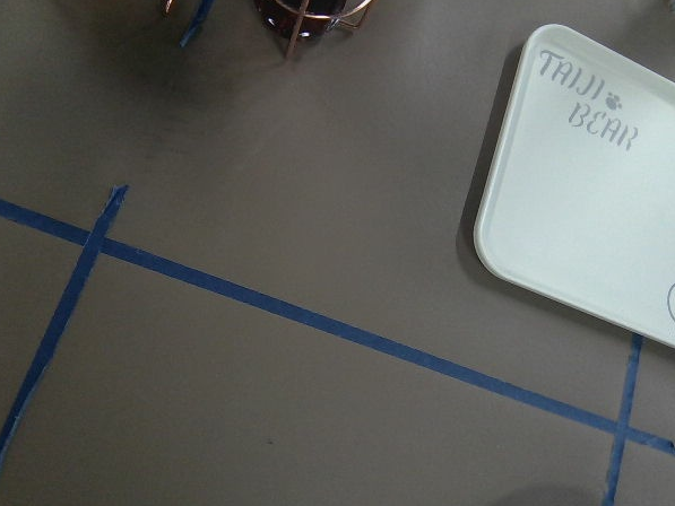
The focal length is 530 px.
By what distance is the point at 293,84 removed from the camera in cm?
37.9

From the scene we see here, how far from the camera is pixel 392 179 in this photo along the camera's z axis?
1.267ft

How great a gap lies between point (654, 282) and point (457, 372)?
188 mm

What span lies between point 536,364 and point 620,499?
120mm

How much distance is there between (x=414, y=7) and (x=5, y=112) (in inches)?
11.85

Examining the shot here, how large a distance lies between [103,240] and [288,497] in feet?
0.66

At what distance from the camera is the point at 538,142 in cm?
42.0

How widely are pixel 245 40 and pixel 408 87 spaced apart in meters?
0.12

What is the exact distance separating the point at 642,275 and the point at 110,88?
1.386ft

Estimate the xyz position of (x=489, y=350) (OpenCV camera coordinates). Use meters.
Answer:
(0.110, 0.071, 0.382)

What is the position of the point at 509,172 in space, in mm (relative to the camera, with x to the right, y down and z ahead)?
(133, -63, 409)

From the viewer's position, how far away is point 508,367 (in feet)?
1.26

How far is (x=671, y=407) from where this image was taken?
0.41 metres

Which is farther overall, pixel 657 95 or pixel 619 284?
pixel 657 95

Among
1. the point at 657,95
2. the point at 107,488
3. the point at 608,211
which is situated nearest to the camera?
the point at 107,488

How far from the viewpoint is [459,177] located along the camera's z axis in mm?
400

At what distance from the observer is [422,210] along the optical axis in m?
0.39

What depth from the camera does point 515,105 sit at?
416mm

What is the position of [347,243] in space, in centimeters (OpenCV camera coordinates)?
(0.7, -0.7, 36.9)

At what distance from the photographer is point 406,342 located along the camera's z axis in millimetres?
368

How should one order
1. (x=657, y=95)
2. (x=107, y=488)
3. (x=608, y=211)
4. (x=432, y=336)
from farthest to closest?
(x=657, y=95) > (x=608, y=211) > (x=432, y=336) > (x=107, y=488)

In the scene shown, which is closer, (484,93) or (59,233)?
(59,233)

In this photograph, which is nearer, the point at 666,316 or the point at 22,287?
the point at 22,287
